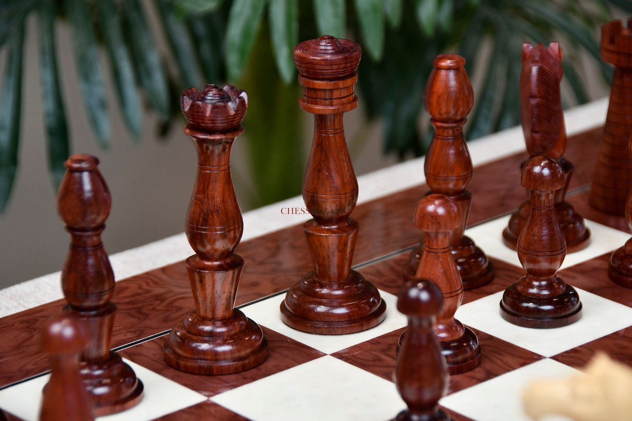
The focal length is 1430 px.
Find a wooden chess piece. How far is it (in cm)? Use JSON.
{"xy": [331, 200], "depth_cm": 56.7}
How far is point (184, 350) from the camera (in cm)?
54.4
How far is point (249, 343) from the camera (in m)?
0.547
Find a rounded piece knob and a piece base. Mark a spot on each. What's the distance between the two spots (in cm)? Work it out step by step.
Rounded piece knob: at (542, 174), depth ≈ 55.9 cm
Piece base: at (333, 325), depth ≈ 57.1 cm
Offset across the image ≈ 10.1 cm
Depth offset = 57.1 - 55.9 = 1.2 cm
Distance = sqrt(offset across the image^2 + depth offset^2) = sqrt(10.1^2 + 1.2^2) = 10.2 cm
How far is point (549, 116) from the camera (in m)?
0.613
